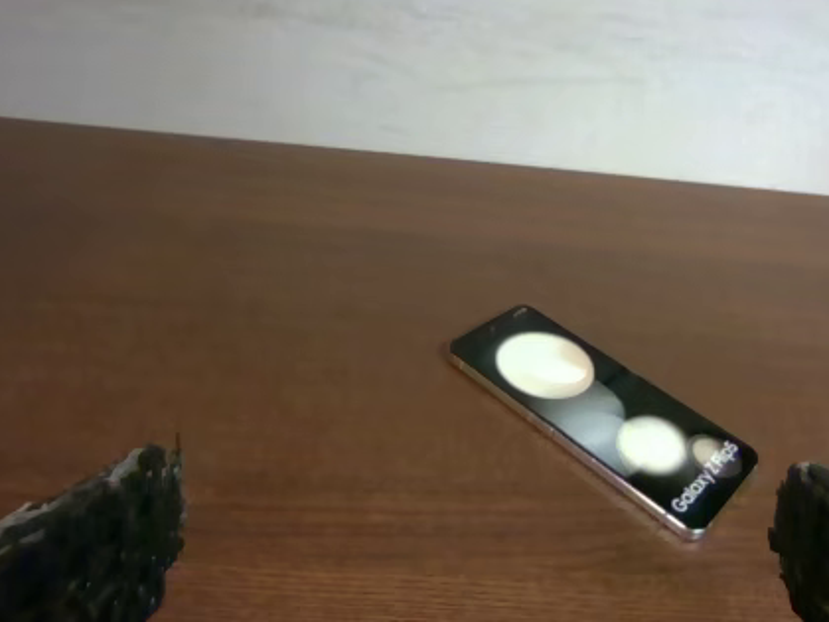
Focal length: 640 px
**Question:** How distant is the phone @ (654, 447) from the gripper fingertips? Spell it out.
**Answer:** Twenty-six centimetres.

